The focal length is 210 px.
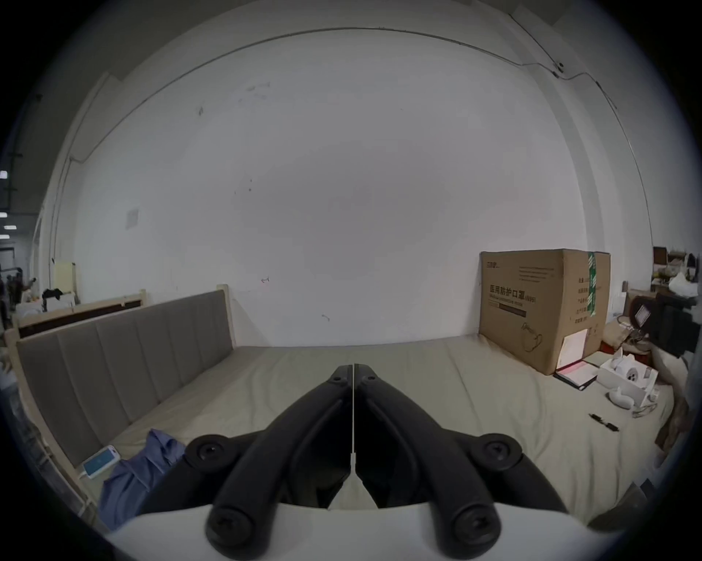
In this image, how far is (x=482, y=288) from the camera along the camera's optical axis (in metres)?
1.101

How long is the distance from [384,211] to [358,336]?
697 mm

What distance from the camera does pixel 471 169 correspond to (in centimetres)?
103.6

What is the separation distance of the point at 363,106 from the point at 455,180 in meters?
0.744

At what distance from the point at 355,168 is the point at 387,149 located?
226 mm

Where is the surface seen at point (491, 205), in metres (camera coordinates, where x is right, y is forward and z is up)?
(0.874, 1.055, 0.477)

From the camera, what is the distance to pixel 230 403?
55.8cm

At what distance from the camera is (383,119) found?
1018 millimetres

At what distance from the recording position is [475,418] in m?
0.440

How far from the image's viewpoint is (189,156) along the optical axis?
40.61 inches

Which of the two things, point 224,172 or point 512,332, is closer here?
point 512,332

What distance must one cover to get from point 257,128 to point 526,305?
180.6cm

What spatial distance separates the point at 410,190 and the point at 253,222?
900mm

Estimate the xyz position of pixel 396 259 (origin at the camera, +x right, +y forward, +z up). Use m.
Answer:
(0.243, 1.092, 0.118)

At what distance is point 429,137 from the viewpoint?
1.025 metres

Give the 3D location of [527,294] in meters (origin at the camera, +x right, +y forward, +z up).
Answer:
(0.779, 0.707, -0.060)

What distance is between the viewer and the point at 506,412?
0.421 metres

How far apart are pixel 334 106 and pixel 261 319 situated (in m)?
1.401

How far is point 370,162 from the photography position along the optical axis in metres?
1.046
